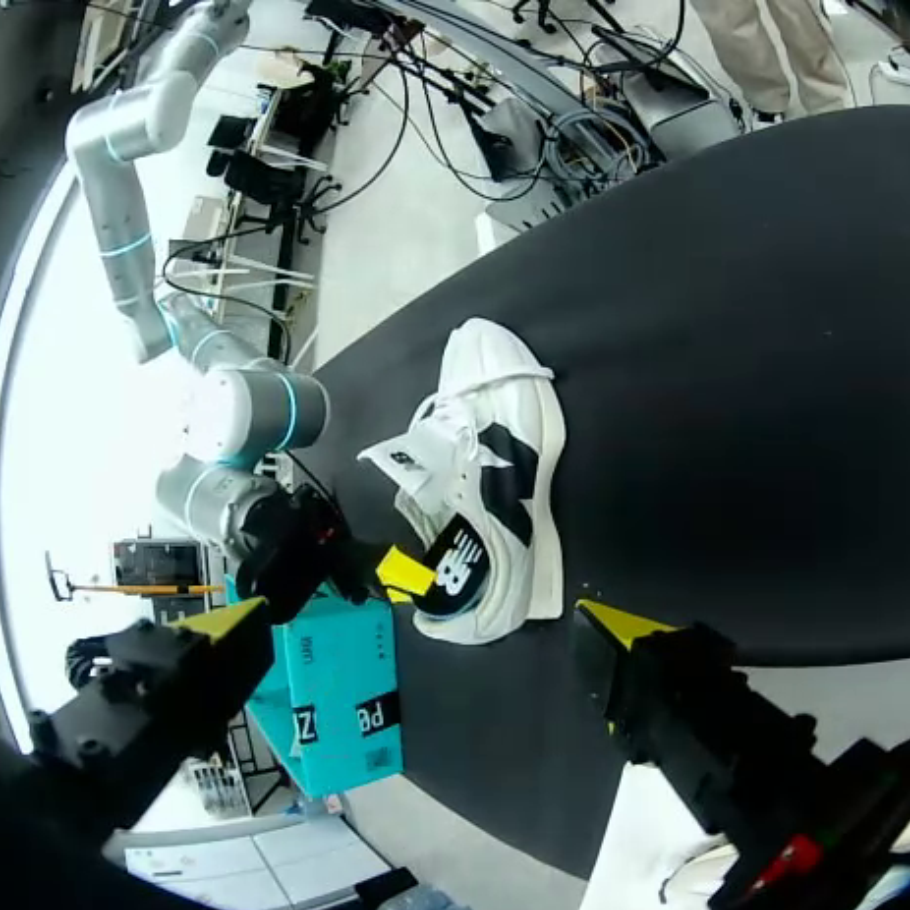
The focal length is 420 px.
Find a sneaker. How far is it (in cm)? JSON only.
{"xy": [474, 460], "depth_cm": 32.1}
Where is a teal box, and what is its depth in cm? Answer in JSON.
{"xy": [325, 708], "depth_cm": 45.7}
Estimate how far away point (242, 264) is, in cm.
279.5
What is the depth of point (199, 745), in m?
0.061
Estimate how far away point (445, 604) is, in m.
0.300
